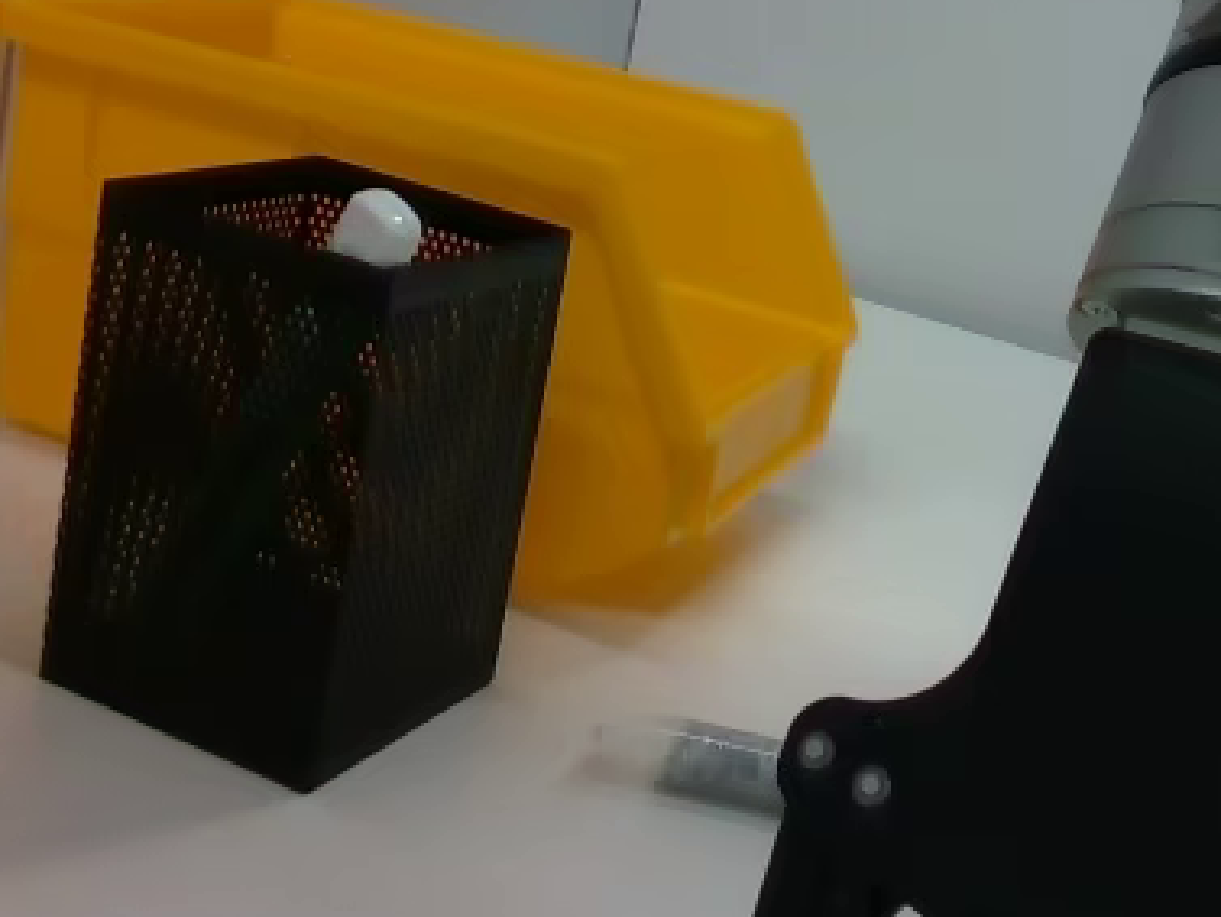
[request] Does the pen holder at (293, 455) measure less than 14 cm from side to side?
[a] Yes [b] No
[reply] a
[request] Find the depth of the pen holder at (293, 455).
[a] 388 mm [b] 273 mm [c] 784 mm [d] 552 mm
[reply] a
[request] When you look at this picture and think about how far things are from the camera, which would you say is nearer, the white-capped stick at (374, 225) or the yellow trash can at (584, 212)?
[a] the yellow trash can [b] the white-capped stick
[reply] b
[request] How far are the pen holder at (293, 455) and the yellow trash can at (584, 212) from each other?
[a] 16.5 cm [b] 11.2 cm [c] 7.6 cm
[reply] b
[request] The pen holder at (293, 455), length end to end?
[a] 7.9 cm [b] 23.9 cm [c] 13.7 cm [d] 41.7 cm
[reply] c
